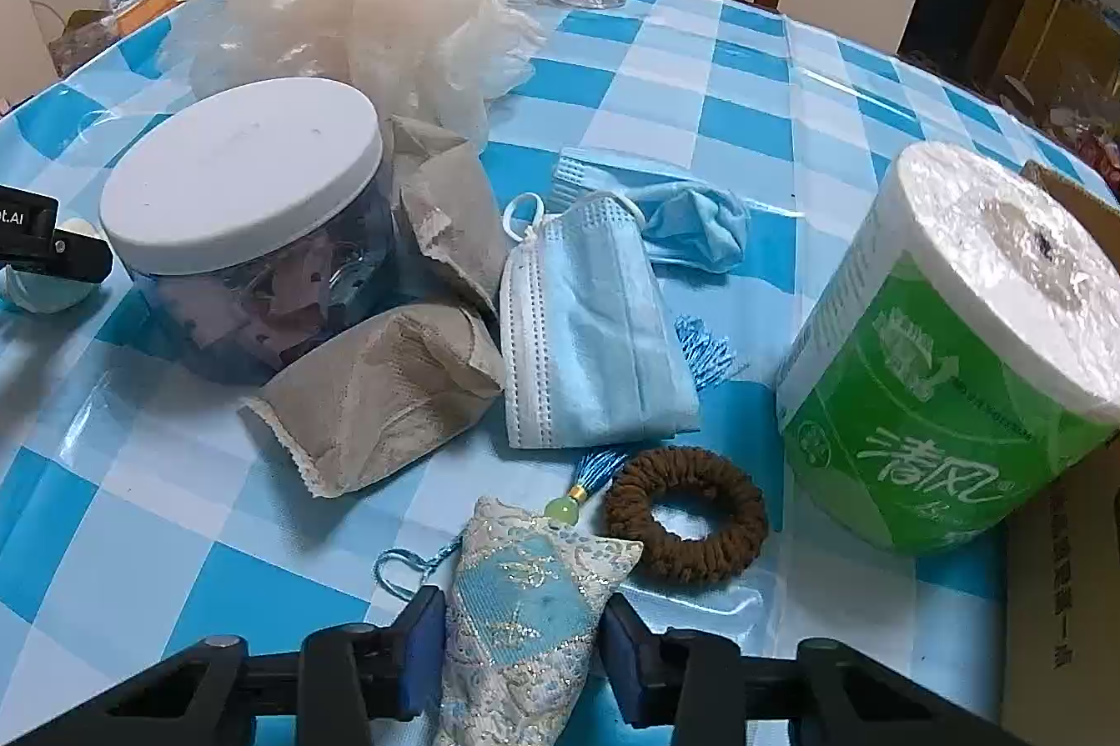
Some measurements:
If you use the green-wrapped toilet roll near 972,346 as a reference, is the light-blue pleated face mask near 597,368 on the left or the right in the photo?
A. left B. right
A. left
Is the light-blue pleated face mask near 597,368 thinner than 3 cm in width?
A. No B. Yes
A. No
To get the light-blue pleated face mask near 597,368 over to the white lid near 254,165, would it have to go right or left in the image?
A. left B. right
A. left
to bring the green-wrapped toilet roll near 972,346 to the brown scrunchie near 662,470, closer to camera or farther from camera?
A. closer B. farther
B. farther
